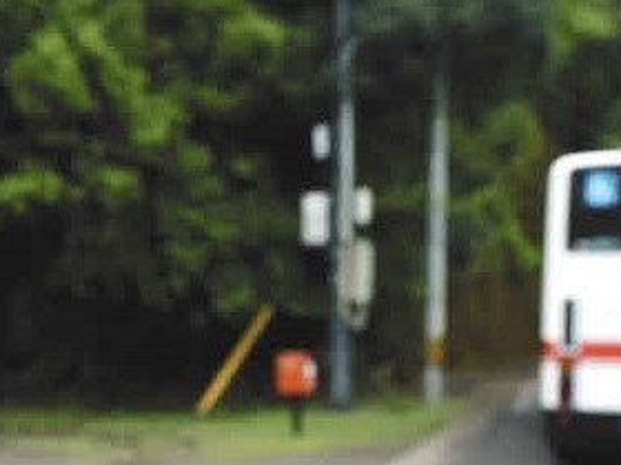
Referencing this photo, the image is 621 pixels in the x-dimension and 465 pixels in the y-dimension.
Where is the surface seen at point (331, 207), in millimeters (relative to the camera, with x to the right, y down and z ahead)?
(279, -348, 18110)

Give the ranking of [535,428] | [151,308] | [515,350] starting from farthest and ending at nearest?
[515,350], [151,308], [535,428]

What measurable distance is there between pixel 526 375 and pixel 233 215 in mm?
13112

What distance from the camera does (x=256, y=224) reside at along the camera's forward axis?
59.2 feet

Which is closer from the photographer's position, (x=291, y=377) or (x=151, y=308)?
(x=291, y=377)

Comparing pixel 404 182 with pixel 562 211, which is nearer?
pixel 562 211

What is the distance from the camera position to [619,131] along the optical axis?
87.0ft

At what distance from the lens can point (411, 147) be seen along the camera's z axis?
21194mm

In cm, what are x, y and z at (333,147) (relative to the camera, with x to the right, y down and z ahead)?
(31, -120, 1839)

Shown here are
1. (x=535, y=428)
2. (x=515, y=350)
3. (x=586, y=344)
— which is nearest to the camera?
(x=586, y=344)

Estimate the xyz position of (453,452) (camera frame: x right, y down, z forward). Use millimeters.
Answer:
(1483, 2304, 13379)

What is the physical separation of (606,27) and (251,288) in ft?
24.8

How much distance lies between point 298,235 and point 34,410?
4.58 meters

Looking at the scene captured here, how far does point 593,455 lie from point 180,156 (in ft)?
22.6

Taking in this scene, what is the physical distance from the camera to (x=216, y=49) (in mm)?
17464

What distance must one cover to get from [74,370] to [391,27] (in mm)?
7013

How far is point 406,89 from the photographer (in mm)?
18954

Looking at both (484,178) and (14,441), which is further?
(484,178)

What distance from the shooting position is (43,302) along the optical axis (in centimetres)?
1922

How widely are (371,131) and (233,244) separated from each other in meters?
3.80

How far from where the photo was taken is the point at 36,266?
62.3 ft

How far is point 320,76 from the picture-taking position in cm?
1843

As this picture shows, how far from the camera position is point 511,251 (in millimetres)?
28673
